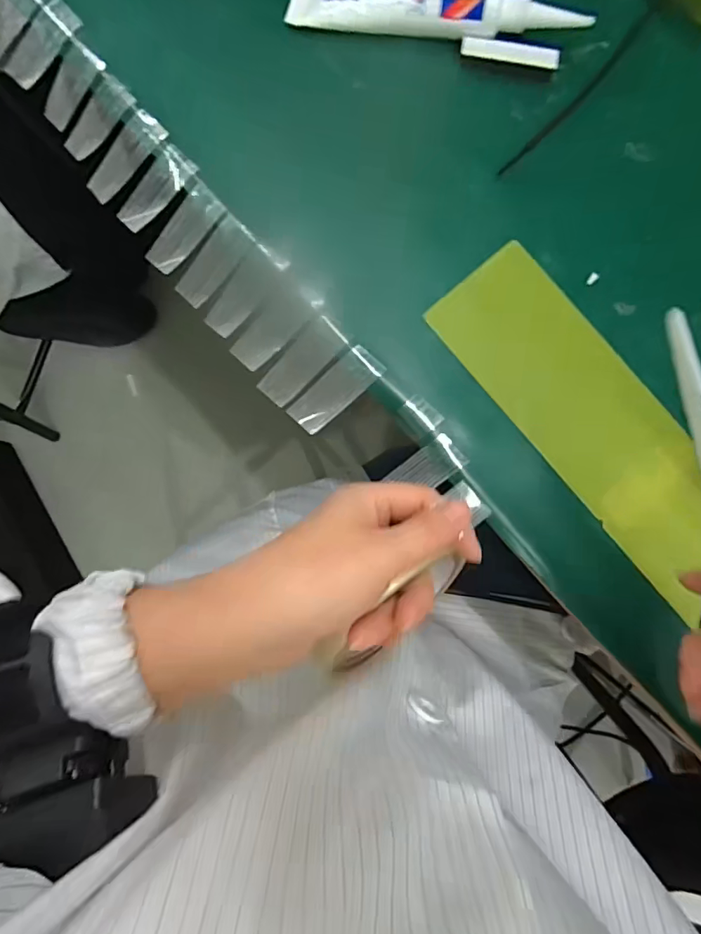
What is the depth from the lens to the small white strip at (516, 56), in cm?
26.4
